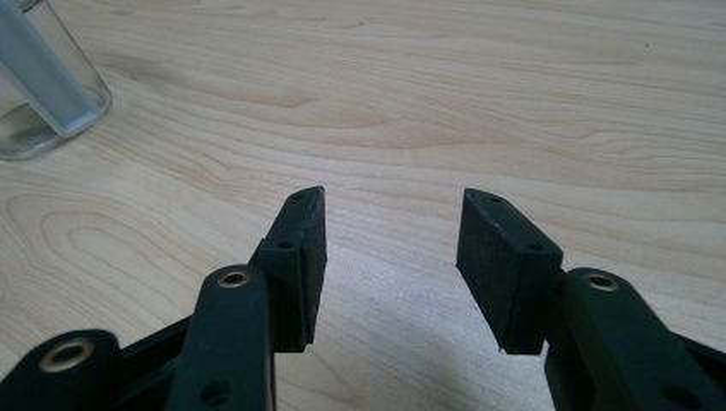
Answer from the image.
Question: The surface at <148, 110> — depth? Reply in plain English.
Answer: That's 0.239m.

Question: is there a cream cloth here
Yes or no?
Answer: no

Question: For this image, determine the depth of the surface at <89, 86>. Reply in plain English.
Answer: I'd say 0.227m.

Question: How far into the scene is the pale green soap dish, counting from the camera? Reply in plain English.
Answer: I can't answer that: there isn't a pale green soap dish in the photo.

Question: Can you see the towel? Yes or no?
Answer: no

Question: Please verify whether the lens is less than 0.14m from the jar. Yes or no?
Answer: no

